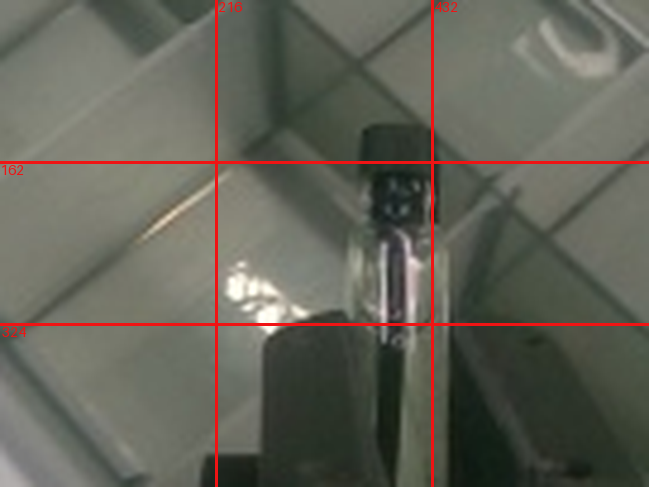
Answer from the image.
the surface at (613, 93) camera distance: 6 inches
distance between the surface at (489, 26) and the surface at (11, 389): 4 inches
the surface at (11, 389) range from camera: 7 inches
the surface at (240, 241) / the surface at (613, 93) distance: 3 inches
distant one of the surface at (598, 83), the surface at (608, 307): the surface at (598, 83)
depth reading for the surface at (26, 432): 7 inches
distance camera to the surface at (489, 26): 8 inches
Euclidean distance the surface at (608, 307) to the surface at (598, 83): 3 inches
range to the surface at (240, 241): 7 inches
